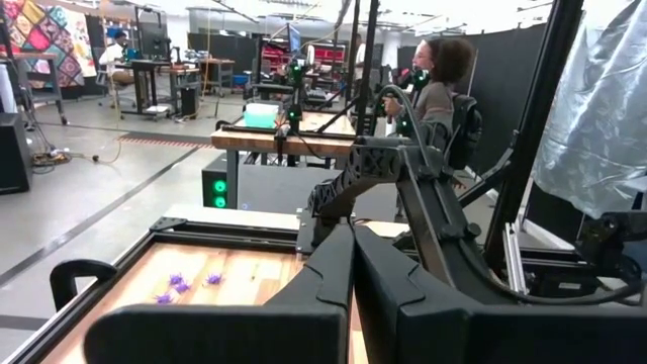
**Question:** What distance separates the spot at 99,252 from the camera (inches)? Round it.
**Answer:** About 81 in from the camera.

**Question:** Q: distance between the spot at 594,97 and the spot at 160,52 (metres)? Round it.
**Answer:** That's roughly 5.54 m.

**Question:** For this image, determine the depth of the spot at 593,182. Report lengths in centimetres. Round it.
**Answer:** I'd say 204 cm.

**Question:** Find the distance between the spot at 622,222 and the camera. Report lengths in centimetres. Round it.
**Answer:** About 65 cm from the camera.

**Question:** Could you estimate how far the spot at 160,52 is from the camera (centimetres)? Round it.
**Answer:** Depth: 515 cm.

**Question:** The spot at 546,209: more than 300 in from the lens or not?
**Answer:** No

